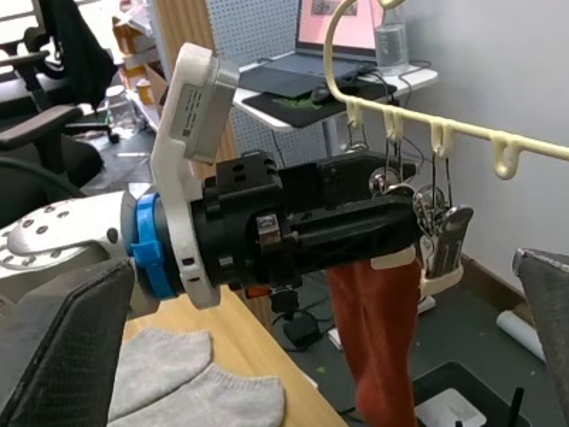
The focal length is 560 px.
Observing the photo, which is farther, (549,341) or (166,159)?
(166,159)

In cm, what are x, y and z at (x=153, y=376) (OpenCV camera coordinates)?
(-11.2, 14.0, 47.4)

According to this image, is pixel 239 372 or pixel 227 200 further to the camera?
pixel 239 372

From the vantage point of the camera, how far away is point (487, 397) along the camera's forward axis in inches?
40.47

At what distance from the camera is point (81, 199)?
0.889 ft

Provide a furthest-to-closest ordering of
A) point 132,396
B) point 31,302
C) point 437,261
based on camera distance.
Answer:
point 132,396
point 437,261
point 31,302

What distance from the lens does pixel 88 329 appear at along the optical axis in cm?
8.2

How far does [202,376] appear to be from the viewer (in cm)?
46.6

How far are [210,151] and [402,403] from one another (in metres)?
0.201

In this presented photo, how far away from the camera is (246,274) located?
252mm

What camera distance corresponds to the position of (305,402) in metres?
0.433

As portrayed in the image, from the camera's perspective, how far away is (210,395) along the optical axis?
445 mm

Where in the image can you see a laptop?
(319,33)

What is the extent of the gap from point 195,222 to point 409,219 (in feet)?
0.313

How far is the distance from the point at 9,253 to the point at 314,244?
0.451 ft

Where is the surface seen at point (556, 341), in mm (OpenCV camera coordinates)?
(46, 22, 94)

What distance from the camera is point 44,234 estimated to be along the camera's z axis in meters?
0.251

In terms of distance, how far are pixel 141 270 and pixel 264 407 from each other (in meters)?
0.214
